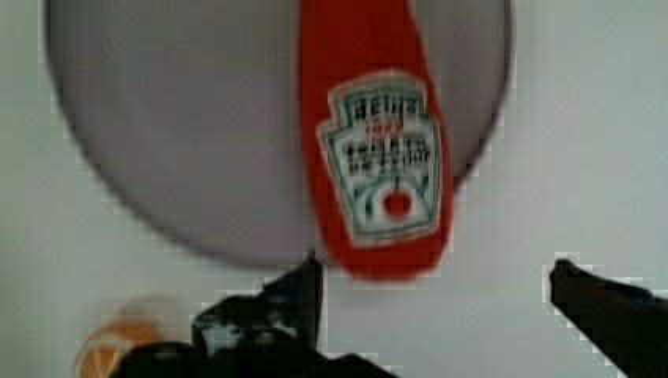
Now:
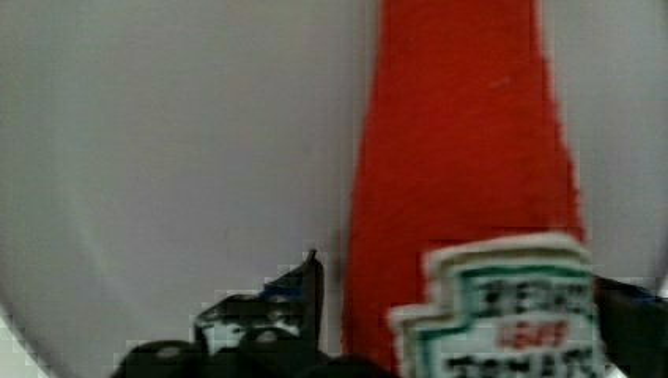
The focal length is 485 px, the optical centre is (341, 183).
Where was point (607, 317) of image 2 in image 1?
on the gripper
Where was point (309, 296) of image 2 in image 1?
on the gripper
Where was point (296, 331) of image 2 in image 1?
on the gripper
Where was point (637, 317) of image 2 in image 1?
on the gripper
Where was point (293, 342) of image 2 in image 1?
on the gripper
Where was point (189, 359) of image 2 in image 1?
on the gripper
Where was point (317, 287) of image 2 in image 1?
on the gripper
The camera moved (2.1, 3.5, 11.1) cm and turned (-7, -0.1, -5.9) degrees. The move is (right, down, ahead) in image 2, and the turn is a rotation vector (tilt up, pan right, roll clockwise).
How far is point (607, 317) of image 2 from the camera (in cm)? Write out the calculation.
Same point in image 1: it moves with the camera, so can't triangulate
Depth by eye ≈ 13.7 cm
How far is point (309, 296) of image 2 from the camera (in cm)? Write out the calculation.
Same point in image 1: it moves with the camera, so can't triangulate
Depth by eye ≈ 12.4 cm
